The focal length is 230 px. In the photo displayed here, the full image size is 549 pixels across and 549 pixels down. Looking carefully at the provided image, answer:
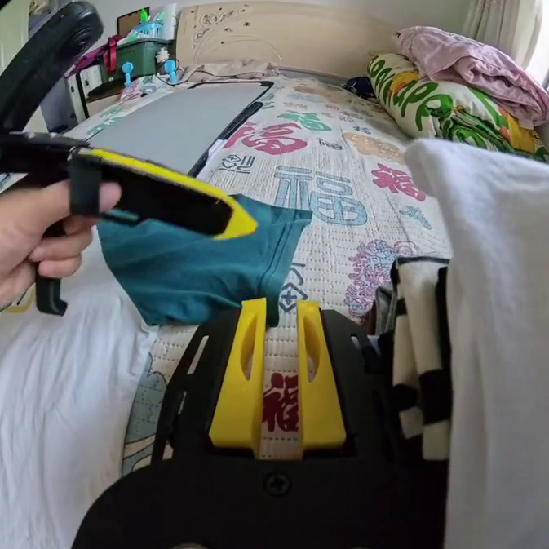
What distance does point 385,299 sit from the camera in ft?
0.841

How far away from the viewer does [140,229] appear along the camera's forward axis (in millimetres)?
316

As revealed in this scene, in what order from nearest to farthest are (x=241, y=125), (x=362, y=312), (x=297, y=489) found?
(x=297, y=489), (x=362, y=312), (x=241, y=125)

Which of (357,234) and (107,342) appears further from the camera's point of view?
(357,234)

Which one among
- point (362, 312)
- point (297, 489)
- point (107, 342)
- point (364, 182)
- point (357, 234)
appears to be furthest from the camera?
point (364, 182)

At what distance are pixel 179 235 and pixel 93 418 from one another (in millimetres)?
261

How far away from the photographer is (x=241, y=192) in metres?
0.413

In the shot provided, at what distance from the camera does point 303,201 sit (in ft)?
1.369

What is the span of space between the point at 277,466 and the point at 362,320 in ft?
0.868

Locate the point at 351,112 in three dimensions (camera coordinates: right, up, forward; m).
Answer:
(0.371, 0.828, 0.976)

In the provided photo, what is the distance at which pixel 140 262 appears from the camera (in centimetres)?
28.6

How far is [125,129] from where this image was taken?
0.656 m

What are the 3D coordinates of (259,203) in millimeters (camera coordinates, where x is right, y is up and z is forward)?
(-27, 124, 393)

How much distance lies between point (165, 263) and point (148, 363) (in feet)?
0.429

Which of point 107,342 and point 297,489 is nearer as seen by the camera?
point 297,489

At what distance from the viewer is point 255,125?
0.665 meters

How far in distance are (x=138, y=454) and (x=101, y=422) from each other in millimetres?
54

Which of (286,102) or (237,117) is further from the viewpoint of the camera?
(286,102)

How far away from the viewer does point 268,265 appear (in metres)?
0.302

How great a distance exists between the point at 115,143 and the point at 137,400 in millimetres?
748

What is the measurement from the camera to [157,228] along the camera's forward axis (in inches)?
12.66

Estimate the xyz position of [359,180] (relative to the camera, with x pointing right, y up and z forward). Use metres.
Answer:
(0.197, 0.226, 0.504)

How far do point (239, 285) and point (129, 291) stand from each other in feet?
0.473
